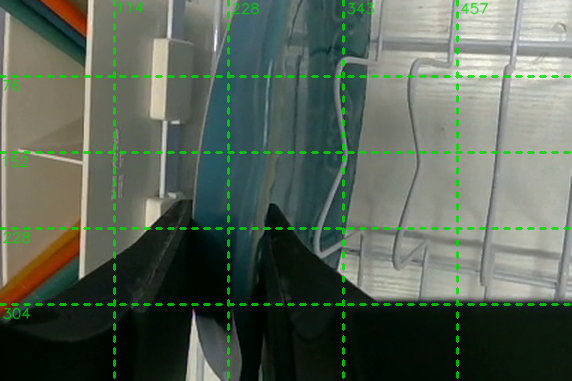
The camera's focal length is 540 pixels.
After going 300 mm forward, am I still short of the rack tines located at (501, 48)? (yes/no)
No.
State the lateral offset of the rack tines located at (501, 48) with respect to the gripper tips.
132 mm right.
